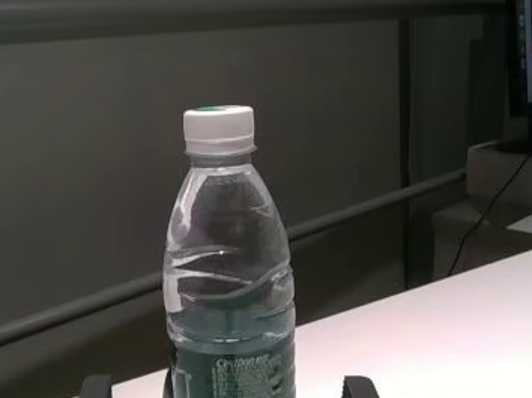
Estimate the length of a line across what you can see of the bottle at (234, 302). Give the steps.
True size ≈ 6.2 cm
Endpoints: (164, 303), (293, 302)
Size in pixels = sqrt((293 - 164)^2 + (303 - 302)^2) = 129 px
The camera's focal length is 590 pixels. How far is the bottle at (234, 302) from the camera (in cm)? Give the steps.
Depth = focal length * true size / size in pixels = 590 * 6.2 / 129 = 28.4 cm
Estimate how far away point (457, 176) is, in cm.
121.9
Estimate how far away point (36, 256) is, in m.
0.865
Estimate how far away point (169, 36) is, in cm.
91.8
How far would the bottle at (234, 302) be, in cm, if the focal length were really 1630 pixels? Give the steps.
Depth = focal length * true size / size in pixels = 1630 * 6.2 / 129 = 78.3 cm
